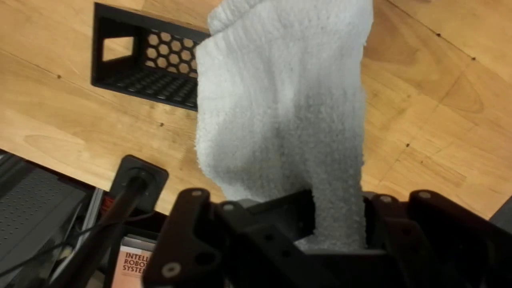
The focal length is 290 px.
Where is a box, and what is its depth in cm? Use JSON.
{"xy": [120, 20], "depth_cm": 26.0}
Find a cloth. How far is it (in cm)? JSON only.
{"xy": [280, 100], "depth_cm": 15.9}
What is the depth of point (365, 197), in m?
0.13
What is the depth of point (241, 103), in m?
0.16
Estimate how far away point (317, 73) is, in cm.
15.0
